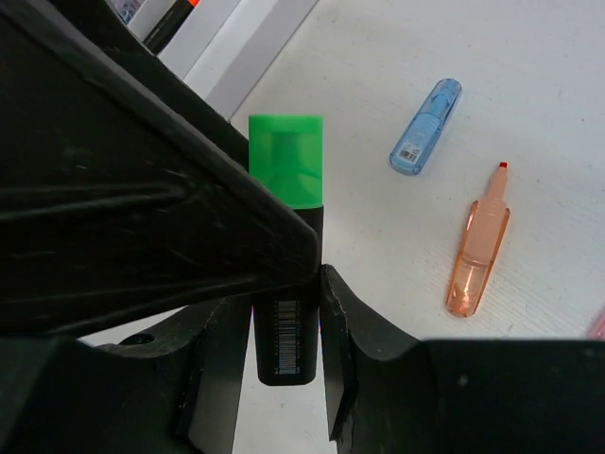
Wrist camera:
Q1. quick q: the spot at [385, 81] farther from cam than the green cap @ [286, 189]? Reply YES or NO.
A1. YES

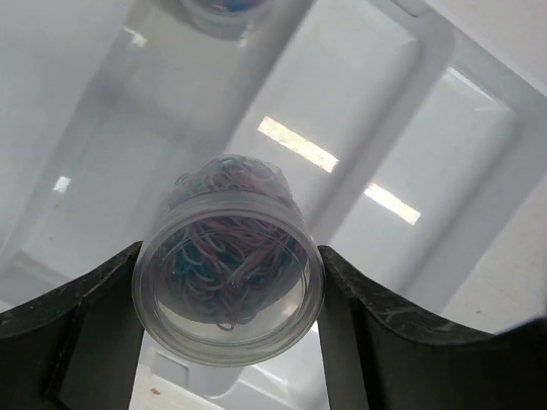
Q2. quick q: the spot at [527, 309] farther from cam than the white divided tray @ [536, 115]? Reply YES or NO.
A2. YES

